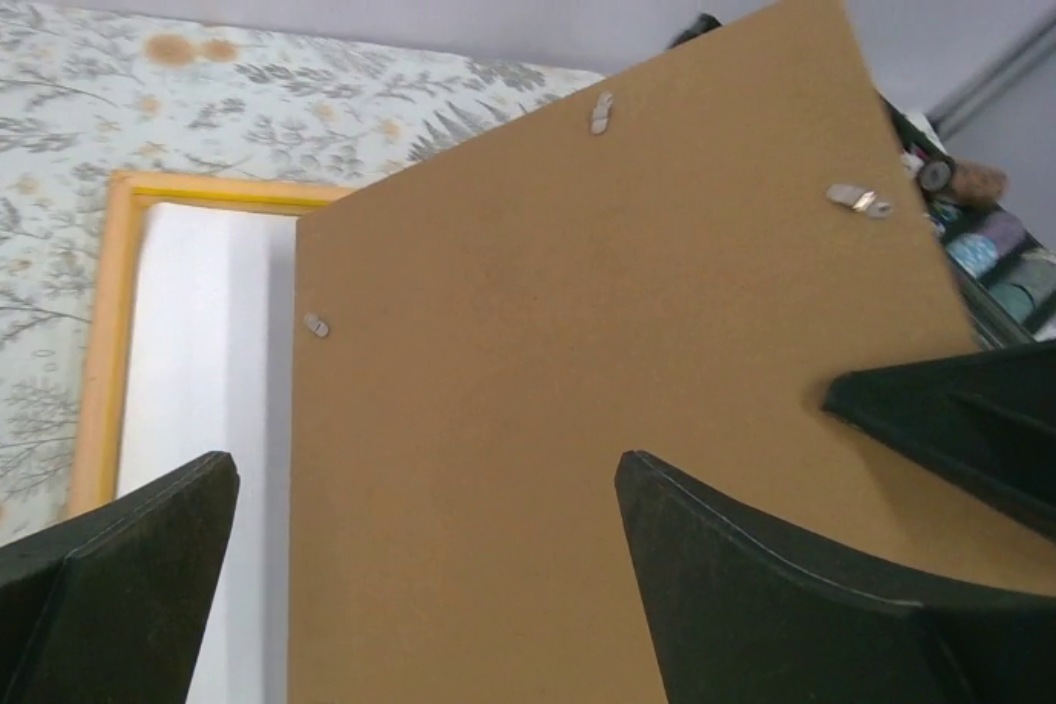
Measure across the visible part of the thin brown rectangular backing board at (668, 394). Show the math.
Real span ≈ 29.6 cm
Edges: (292, 539), (955, 285)
Apparent span = √((955 − 292)² + (539 − 285)²) = 710 px
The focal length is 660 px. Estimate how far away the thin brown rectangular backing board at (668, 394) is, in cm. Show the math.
Depth = focal length × real span ÷ apparent span = 660 × 29.6 ÷ 710 = 27.5 cm
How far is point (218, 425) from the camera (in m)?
0.42
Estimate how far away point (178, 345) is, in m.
0.43
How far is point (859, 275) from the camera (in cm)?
23.7
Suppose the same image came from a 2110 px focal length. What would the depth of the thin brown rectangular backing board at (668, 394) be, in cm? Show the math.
Depth = focal length × real span ÷ apparent span = 2110 × 29.6 ÷ 710 = 88.0 cm
